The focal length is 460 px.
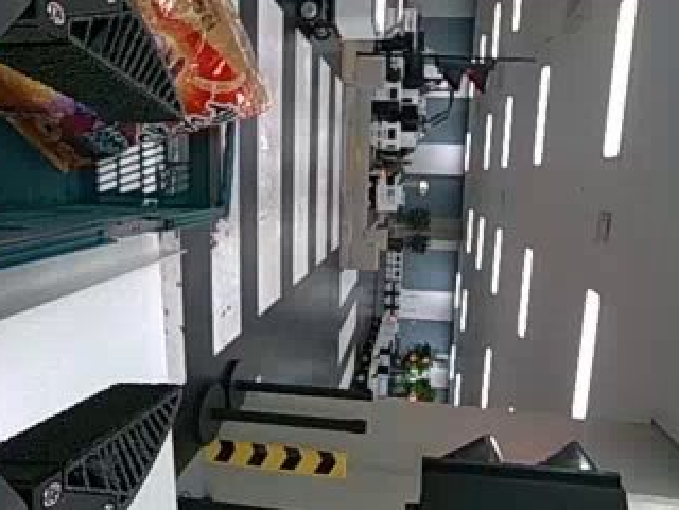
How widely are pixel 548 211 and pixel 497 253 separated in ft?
9.87

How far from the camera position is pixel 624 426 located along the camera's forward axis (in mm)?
2823

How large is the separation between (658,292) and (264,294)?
8.826ft

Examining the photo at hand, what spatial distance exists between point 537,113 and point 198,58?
670.8 centimetres

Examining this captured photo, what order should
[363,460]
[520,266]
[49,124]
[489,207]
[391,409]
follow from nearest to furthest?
1. [49,124]
2. [363,460]
3. [391,409]
4. [520,266]
5. [489,207]

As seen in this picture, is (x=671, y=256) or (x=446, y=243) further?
(x=446, y=243)

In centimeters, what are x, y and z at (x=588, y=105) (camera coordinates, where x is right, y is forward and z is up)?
(240.3, 432.0, 144.4)

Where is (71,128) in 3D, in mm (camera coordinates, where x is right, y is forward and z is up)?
(-219, 381, 104)

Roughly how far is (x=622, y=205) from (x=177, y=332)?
131.03 inches

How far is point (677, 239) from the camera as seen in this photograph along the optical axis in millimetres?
2723

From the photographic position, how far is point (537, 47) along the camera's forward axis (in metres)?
6.27

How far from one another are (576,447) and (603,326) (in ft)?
7.39

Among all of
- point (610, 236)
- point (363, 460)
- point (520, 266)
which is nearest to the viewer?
point (363, 460)

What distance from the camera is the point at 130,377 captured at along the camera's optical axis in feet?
1.93

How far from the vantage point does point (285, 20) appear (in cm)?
352.4

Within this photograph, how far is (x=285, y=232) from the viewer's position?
390.0 centimetres

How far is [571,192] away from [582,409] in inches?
84.26

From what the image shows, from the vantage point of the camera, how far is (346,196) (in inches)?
269.79

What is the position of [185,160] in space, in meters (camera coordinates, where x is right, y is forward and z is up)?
(-0.154, 0.465, 0.095)

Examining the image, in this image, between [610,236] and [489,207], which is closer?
[610,236]

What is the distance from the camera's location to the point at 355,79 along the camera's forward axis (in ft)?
20.84

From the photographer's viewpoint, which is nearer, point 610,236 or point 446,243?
point 610,236

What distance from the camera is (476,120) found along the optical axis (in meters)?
12.09
